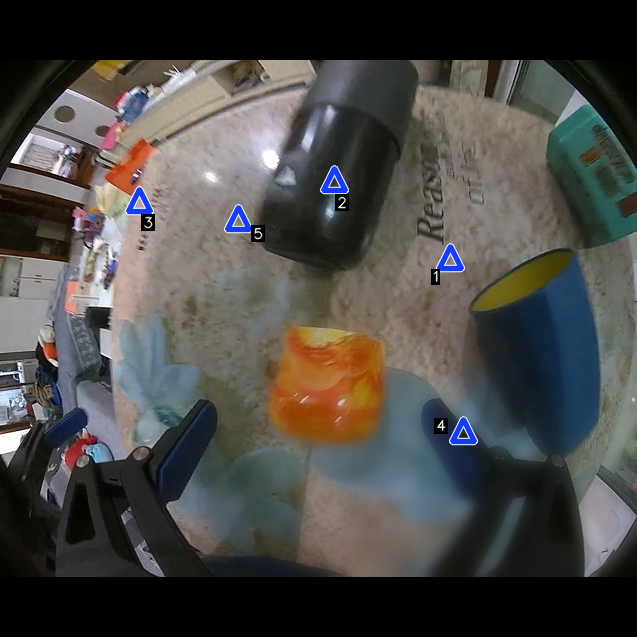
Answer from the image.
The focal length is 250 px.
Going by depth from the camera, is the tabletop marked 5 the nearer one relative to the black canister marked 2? no
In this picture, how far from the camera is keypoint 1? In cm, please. 14.3
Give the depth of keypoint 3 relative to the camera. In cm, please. 24.0
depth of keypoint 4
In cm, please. 8.0
